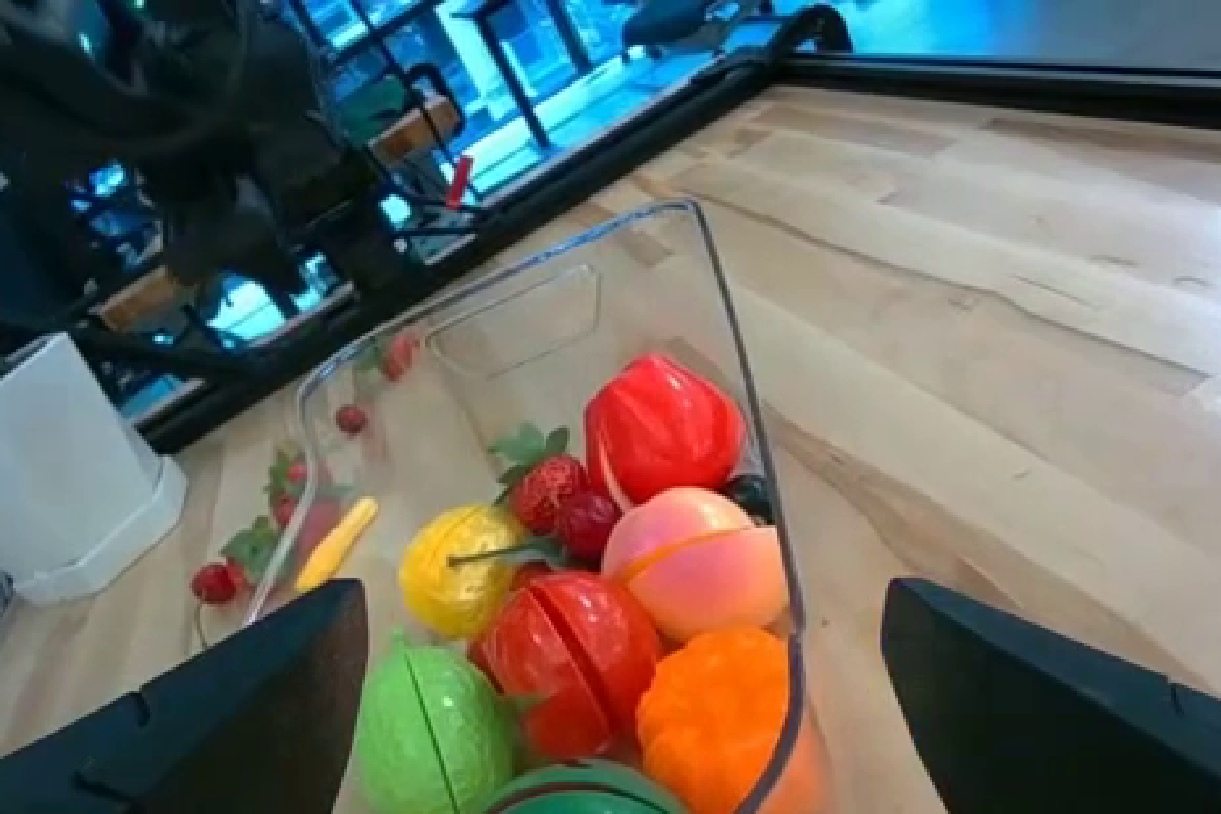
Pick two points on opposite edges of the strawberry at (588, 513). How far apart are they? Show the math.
True span ~ 2.3 cm
Edge pixels: (570, 551), (599, 493)
Span in pixels = sqrt((599 - 570)**2 + (551 - 493)**2) = 65 px
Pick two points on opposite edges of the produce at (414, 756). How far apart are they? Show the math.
True span ~ 4.8 cm
Edge pixels: (374, 809), (479, 672)
Span in pixels = sqrt((479 - 374)**2 + (809 - 672)**2) = 173 px
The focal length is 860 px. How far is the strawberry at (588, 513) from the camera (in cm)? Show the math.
Distance = focal length * true span / span in pixels = 860 * 2.3 / 65 = 30.4 cm
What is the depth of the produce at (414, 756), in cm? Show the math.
Distance = focal length * true span / span in pixels = 860 * 4.8 / 173 = 23.9 cm
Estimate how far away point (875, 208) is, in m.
0.462
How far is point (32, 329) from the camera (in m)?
0.583
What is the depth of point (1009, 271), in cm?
36.3
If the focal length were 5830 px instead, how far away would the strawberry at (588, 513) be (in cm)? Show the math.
Distance = focal length * true span / span in pixels = 5830 * 2.3 / 65 = 206.3 cm
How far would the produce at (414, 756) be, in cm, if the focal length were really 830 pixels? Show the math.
Distance = focal length * true span / span in pixels = 830 * 4.8 / 173 = 23.0 cm
